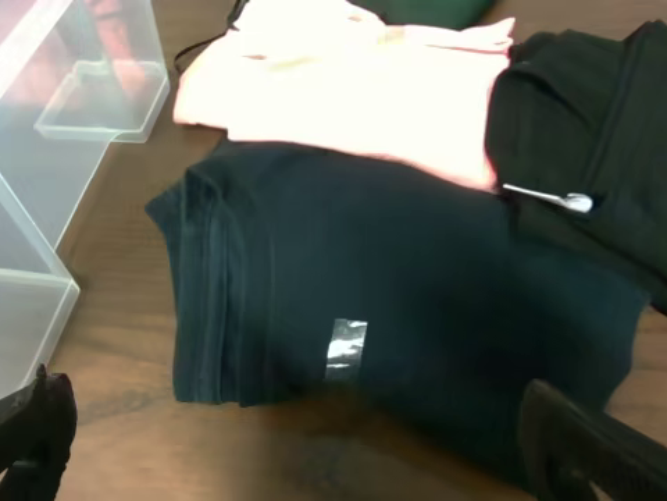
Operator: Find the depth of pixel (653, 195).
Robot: 20.4 cm
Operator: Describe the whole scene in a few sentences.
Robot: A folded dark cloth with a small shiny patch lies in the middle of a brown surface with a wood grain. A bright pale pink cloth is above it, a black fabric item with a small silvery piece is to the right, and something dark green shows at the top edge. Translucent plastic is on the left, and dark gripper fingers reach in at the two lower corners.
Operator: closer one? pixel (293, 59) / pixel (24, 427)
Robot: pixel (24, 427)
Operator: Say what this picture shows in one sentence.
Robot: Several pieces of fabric, mostly dark with one pale pink, lie on a brown wood-look surface beside clear plastic, with dark gripper fingers at the lower edges.
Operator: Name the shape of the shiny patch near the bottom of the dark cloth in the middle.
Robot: Roughly rectangular
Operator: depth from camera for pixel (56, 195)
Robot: 23.8 cm
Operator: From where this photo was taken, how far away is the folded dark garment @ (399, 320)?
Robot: 16.9 cm
